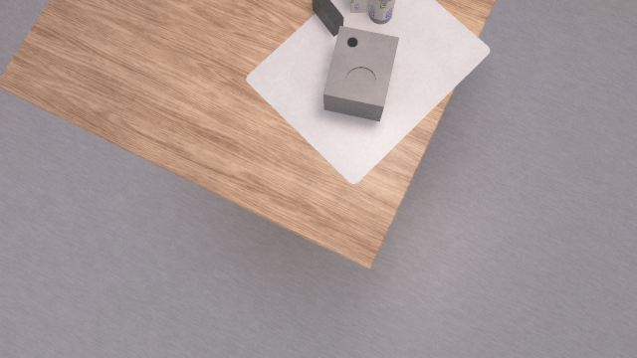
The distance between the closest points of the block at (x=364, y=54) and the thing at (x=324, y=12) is 2.0 cm.
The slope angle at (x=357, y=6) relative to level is 90 deg.
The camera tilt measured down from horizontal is 78 deg.
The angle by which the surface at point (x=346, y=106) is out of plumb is 0 deg.
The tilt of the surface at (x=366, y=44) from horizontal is 0 deg.
